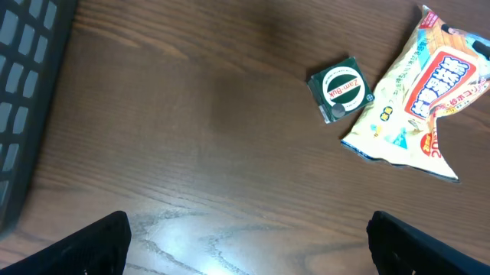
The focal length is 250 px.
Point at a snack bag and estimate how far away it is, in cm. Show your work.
Location: (434, 81)
Opposite edges: (398, 164), (470, 34)
Span in pixels = √((470 - 398)² + (164 - 34)²) = 149 px
True span ≈ 17.2 cm
Depth = focal length × true span / span in pixels = 250 × 17.2 / 149 = 28.9 cm
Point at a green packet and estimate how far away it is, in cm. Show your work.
Location: (339, 87)
Opposite edges: (316, 102), (362, 79)
Span in pixels = √((362 - 316)² + (102 - 79)²) = 51 px
True span ≈ 6.6 cm
Depth = focal length × true span / span in pixels = 250 × 6.6 / 51 = 32.4 cm
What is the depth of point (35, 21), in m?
0.23
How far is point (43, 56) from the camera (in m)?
0.26
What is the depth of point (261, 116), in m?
0.32
